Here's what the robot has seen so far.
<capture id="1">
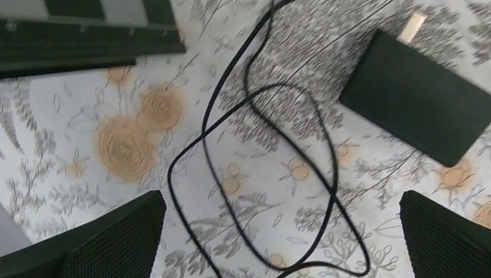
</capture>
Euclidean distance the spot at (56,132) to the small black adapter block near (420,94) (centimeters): 24.4
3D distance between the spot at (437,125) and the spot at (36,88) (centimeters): 26.1
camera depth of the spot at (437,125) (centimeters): 19.1
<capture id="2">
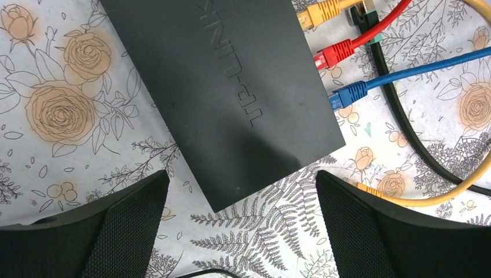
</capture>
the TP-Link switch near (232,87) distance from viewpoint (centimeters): 14.9
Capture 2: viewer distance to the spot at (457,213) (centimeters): 23.1
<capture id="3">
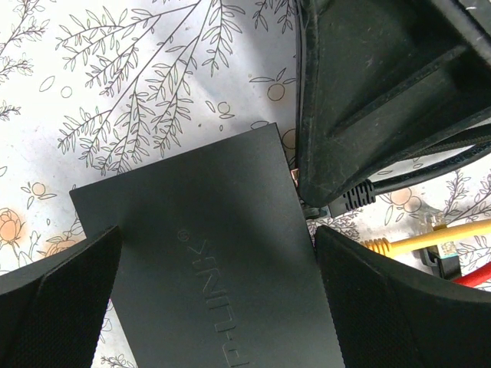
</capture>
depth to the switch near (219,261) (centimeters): 14.9
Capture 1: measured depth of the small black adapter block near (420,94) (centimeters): 18.9
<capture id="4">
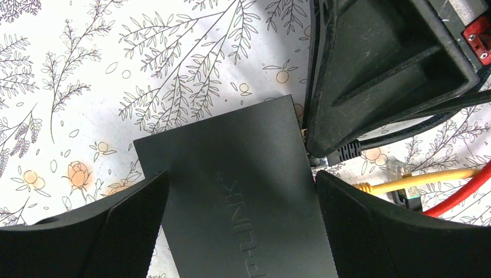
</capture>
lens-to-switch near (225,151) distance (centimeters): 14.8
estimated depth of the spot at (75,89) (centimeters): 17.5
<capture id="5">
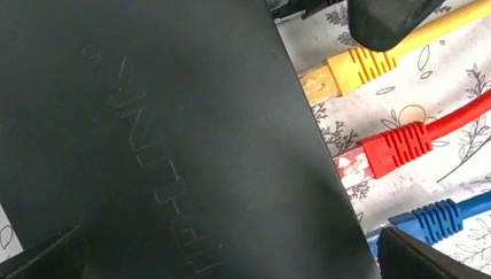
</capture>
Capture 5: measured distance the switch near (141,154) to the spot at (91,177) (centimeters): 1.7
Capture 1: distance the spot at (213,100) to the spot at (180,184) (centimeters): 6.8
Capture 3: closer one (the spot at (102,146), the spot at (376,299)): spot at (376,299)
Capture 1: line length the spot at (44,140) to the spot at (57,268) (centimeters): 24.2
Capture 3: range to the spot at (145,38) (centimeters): 16.0
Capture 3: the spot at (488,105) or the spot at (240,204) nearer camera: spot at (488,105)
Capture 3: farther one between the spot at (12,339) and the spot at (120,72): spot at (120,72)
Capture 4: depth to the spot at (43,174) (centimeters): 18.6
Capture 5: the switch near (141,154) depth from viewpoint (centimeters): 15.0
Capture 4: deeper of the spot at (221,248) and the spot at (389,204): spot at (221,248)
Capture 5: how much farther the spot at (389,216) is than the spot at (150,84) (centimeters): 3.1
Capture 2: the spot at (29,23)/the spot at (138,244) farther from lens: spot at (29,23)
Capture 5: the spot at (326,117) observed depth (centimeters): 17.8
